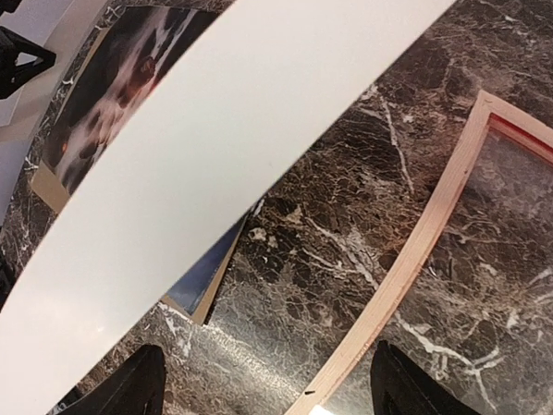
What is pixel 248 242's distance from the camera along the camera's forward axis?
273 mm

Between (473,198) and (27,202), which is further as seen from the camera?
(27,202)

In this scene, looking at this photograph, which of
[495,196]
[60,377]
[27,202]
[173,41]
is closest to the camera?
[60,377]

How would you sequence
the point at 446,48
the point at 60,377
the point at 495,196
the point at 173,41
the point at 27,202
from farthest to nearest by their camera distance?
the point at 27,202 → the point at 173,41 → the point at 446,48 → the point at 495,196 → the point at 60,377

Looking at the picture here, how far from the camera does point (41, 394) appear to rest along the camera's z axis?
95mm

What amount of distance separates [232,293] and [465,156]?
8.69 inches

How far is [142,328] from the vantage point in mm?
301

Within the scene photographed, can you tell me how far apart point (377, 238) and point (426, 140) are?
8.8 cm

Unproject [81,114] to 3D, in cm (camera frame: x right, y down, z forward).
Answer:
(-29.0, -13.9, 39.8)

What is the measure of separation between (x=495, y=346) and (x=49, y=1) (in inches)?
30.26

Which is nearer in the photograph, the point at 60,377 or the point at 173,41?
the point at 60,377

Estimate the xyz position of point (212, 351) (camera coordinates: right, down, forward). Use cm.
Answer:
(-5.9, 13.4, 26.9)

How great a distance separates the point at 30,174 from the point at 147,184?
1.787 ft

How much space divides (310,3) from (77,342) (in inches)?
4.94

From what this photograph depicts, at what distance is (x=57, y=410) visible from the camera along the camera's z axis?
332 mm

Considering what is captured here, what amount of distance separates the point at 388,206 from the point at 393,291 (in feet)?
0.219

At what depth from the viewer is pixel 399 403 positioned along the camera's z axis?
0.076 metres

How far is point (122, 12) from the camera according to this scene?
42.3cm

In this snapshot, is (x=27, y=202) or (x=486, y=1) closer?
(x=486, y=1)

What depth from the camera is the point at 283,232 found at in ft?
0.866

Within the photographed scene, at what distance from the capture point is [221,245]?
0.278 metres

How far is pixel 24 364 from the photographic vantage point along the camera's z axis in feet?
0.296

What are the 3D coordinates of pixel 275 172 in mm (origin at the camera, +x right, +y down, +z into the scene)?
(0, -9, 77)
